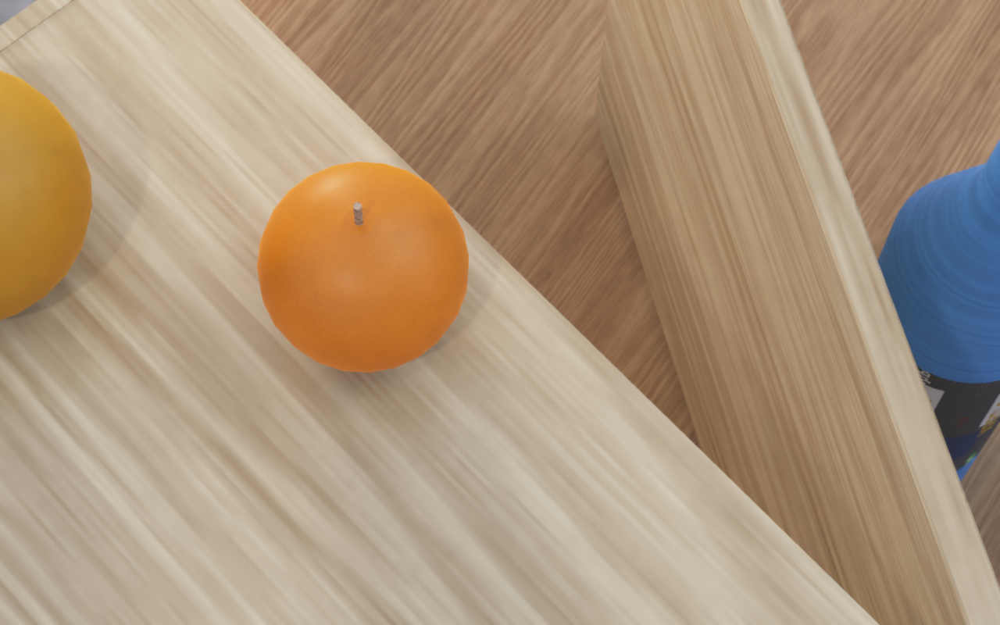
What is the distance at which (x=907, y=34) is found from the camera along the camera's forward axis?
1.05 m

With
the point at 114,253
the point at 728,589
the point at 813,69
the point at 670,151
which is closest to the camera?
the point at 728,589

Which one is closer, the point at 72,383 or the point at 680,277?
the point at 72,383

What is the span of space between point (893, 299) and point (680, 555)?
209mm

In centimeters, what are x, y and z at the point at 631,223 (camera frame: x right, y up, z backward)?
(6.4, 4.4, -98.8)

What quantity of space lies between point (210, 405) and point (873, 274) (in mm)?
220

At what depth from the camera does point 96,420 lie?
63.7 cm

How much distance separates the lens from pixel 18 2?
3.151 ft

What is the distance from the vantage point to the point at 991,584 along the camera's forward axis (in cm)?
61.9

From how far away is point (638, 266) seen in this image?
0.99 meters

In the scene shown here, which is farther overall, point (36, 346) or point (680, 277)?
point (680, 277)

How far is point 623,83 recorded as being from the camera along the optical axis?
93.3 centimetres

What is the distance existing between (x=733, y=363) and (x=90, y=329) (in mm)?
299

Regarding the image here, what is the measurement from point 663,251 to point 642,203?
3.4cm

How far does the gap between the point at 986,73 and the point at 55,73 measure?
1.748ft

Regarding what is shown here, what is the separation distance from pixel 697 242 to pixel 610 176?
0.16 m

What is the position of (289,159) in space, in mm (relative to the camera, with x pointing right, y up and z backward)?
(-71, 51, -678)

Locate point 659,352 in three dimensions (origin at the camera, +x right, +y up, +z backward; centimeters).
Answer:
(7.7, -1.9, -96.9)

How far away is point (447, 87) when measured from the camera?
102.9 cm

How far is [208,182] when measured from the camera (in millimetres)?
674

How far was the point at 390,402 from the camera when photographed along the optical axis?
641mm

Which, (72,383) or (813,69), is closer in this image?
(72,383)

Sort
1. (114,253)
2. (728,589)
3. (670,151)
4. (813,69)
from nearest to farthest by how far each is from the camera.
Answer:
(728,589) → (114,253) → (670,151) → (813,69)
